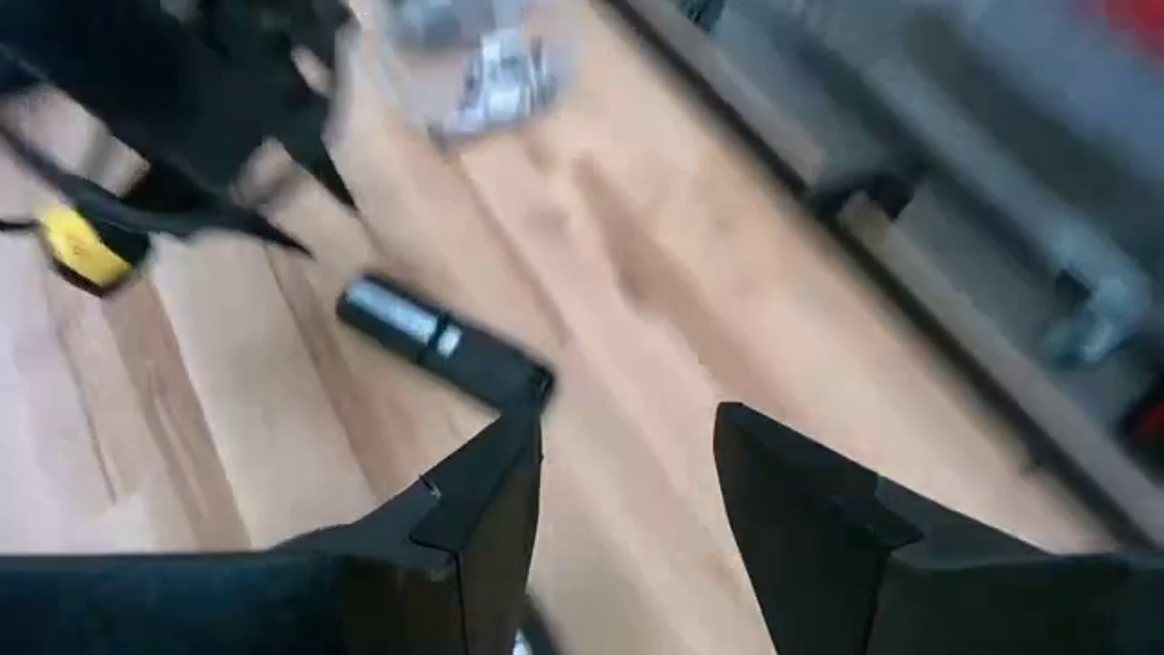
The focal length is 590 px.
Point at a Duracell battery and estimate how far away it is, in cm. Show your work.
Pixel: (442, 342)
Endpoints: (346, 289), (546, 400)
Size in the image = sqrt((546 - 346)^2 + (400 - 289)^2) = 229 px
Real size ≈ 14.5 cm
Distance = focal length * real size / size in the image = 590 * 14.5 / 229 = 37.4 cm
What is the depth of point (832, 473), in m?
0.075
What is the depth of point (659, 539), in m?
0.328
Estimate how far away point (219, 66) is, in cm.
23.4
